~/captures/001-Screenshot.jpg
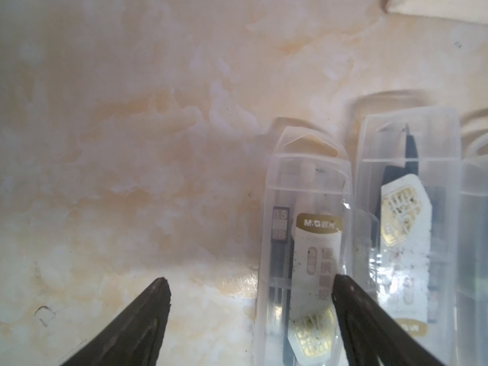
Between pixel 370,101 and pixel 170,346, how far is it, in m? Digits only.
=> 0.180
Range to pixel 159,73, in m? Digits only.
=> 0.114
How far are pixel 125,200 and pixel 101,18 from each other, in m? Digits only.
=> 0.098
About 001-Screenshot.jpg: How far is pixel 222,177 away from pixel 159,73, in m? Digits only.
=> 0.065
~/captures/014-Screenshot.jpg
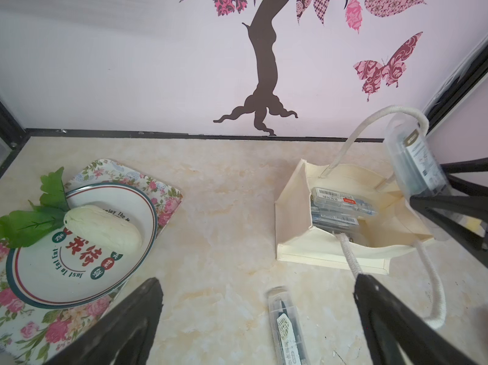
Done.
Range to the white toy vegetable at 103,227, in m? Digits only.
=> 0.333
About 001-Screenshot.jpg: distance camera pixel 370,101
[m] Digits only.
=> 0.106
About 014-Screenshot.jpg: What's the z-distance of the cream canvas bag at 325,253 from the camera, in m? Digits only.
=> 0.370
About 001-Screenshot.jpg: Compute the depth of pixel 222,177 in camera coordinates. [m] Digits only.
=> 0.118
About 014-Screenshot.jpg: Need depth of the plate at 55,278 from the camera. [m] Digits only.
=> 0.328
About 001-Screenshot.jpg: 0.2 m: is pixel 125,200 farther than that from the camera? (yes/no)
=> No
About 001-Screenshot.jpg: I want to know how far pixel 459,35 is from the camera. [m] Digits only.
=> 0.098
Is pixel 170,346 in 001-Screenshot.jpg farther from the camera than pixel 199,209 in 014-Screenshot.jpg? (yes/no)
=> No
